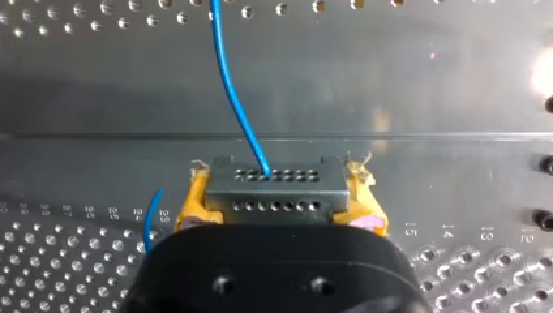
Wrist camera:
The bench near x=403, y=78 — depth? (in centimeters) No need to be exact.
21
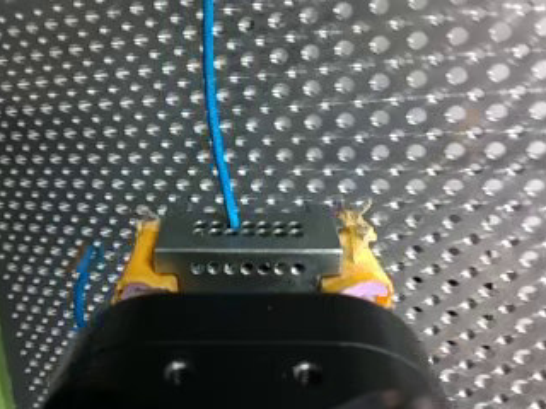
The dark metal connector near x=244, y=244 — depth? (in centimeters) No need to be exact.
12
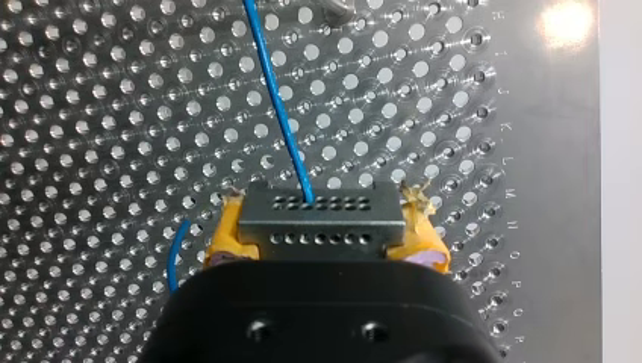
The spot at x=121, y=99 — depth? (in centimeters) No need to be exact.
29
